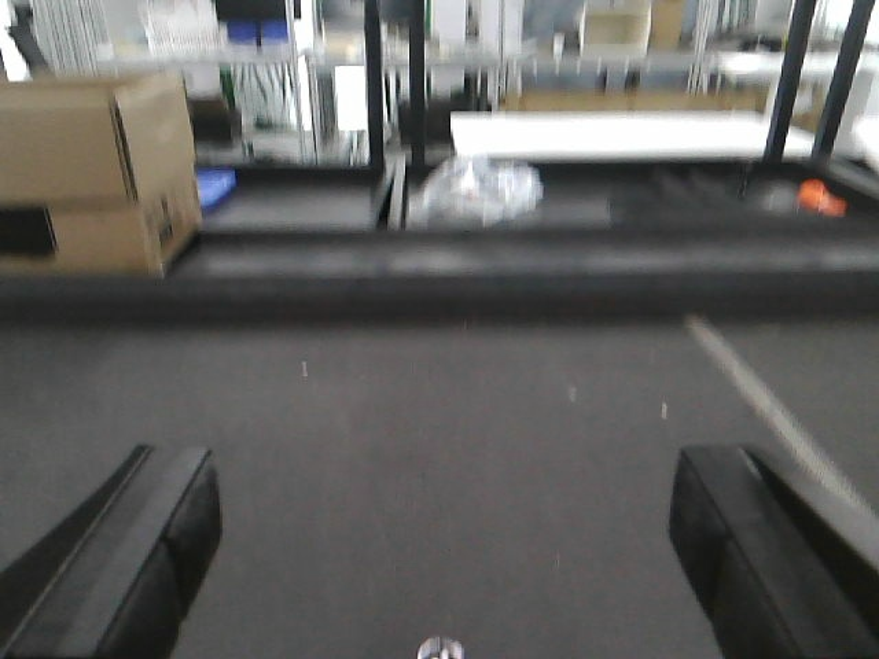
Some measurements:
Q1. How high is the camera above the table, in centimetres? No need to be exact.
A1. 43 cm

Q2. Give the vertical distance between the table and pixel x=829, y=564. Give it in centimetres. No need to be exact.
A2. 36 cm

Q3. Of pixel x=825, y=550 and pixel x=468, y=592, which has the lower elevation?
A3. Pixel x=468, y=592

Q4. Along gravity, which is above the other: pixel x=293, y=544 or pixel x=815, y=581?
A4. Pixel x=815, y=581

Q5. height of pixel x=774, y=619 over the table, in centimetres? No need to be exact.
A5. 36 cm

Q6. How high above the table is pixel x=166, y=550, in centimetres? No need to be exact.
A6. 36 cm

